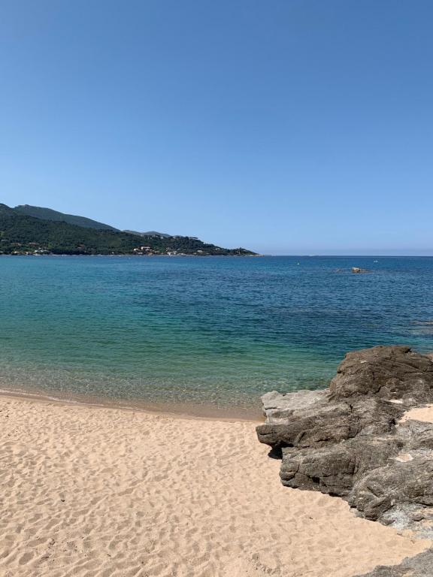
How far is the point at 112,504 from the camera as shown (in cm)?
962

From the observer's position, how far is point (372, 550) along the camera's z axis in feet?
26.0

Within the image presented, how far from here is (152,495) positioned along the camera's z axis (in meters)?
10.2

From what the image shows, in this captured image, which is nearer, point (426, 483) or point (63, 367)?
point (426, 483)

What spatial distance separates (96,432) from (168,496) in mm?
4972

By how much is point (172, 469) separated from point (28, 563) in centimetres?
470

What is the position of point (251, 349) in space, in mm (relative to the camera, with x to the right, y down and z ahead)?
(2283, 4002, 25609)

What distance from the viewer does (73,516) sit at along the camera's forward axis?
9.02 meters

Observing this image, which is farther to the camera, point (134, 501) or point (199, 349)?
point (199, 349)

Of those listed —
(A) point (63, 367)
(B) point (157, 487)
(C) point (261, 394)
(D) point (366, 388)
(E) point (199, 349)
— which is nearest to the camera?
(B) point (157, 487)

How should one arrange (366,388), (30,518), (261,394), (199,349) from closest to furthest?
(30,518)
(366,388)
(261,394)
(199,349)

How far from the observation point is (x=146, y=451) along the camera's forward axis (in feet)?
41.8

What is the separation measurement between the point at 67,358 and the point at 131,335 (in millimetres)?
6488

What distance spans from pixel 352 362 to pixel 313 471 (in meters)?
6.66

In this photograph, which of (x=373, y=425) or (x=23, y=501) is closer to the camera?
(x=23, y=501)

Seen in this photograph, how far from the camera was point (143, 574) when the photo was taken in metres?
7.40

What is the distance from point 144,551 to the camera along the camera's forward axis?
8.04m

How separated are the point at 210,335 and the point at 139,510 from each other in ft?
65.9

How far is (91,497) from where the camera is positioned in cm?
985

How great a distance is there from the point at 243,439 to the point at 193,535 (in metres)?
5.23

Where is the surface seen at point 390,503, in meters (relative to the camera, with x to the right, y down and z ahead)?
(4.00, 4.95, 9.02)

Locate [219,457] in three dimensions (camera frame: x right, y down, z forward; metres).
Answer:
(0.11, 5.39, 12.47)

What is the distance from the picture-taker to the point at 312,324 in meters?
34.2
